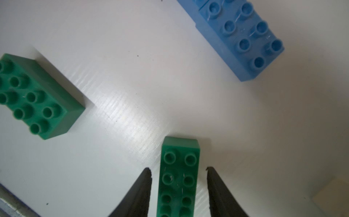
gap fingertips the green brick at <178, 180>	3 millimetres
